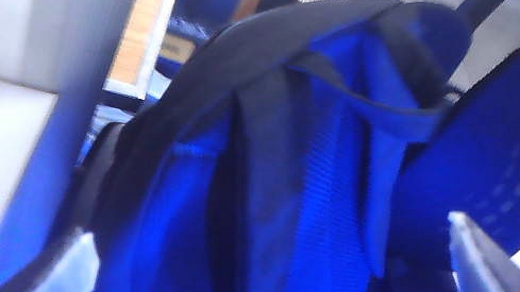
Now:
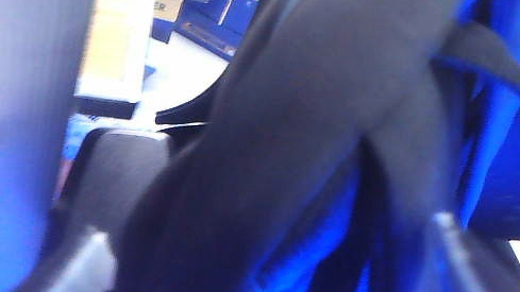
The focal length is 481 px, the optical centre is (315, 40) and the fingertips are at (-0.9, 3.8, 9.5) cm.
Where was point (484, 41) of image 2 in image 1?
[317, 61]
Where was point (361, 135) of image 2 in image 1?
[231, 90]
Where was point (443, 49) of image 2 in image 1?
[290, 61]
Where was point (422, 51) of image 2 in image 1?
[275, 60]
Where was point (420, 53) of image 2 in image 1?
[274, 61]
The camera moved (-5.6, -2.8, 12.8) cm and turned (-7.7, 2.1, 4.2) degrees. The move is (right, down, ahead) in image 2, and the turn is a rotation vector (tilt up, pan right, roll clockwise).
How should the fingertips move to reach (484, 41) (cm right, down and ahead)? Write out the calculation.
Match in image 1: (317, 61)
Lens distortion: small
With the camera's turn undone = (317, 61) rotated by (7.7, -2.1, -4.2) degrees = (298, -3)
Parallax in x = 298 − 484 = -186 px
Pixels from centre = 298 − 315 = -17 px
Depth = (focal length × move right − pixels from centre × move ahead) / parallax = (481 × (-5.6) − (-17) × 12.8) / (-186) = (-2693.6 − (-217.6)) / (-186) = -2476 / (-186) = 13.3 cm
Right of the camera = (x − centre x) × depth / focal length = (484 − 315) × 13.3 / 481 = 4.7 cm
Down from the camera = (y − centre y) × depth / focal length = (41 − 40) × 13.3 / 481 = 0.0 cm
Offset = (right, down, depth) − fingertips = (4.7, 0.0, 13.3) − (-0.9, 3.8, 9.5) = (5.6, -3.8, 3.8) cm
If I closed now, would that point be between the fingertips? no
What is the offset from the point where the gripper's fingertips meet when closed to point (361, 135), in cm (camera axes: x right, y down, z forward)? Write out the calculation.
Match in image 1: (231, 90)
Lens distortion: small
With the camera's turn undone = (231, 90) rotated by (7.7, -2.1, -4.2) degrees = (215, 32)
Parallax in x = 215 − 361 = -146 px
Pixels from centre = 215 − 315 = -100 px
Depth = (focal length × move right − pixels from centre × move ahead) / parallax = (481 × (-5.6) − (-100) × 12.8) / (-146) = (-2693.6 − (-1280)) / (-146) = -1413.6 / (-146) = 9.7 cm
Right of the camera = (x − centre x) × depth / focal length = (361 − 315) × 9.7 / 481 = 0.9 cm
Down from the camera = (y − centre y) × depth / focal length = (135 − 40) × 9.7 / 481 = 1.9 cm
Offset = (right, down, depth) − fingertips = (0.9, 1.9, 9.7) − (-0.9, 3.8, 9.5) = (1.8, -1.9, 0.2) cm
If I closed now, would that point be between the fingertips? maybe
